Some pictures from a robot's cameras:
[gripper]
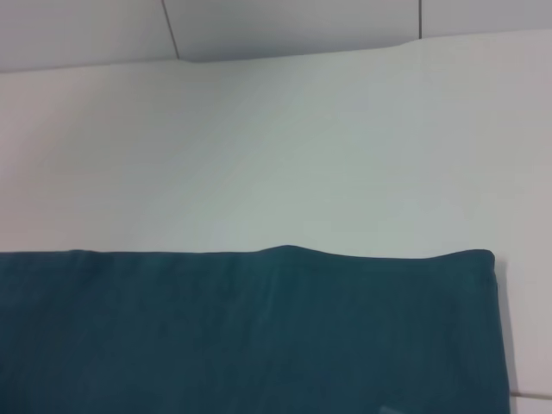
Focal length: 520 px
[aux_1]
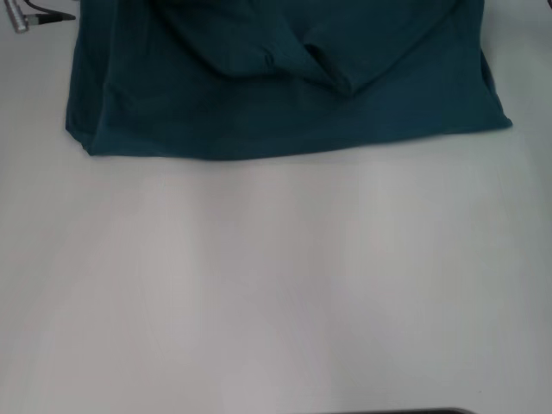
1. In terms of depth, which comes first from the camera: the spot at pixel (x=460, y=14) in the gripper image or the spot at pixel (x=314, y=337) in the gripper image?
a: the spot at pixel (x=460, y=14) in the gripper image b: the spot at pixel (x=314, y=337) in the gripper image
b
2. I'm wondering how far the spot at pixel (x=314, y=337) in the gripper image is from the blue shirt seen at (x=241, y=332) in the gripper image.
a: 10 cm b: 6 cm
b
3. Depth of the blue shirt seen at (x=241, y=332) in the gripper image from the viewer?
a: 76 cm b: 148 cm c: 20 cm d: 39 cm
d
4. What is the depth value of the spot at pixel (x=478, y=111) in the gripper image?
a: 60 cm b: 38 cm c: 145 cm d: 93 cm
a
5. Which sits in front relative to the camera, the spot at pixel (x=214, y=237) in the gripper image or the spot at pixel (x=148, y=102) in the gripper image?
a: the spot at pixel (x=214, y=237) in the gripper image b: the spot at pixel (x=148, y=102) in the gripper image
a
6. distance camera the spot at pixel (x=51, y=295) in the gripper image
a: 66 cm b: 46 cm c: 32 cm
b
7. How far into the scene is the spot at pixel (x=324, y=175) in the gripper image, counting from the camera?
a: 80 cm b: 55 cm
b
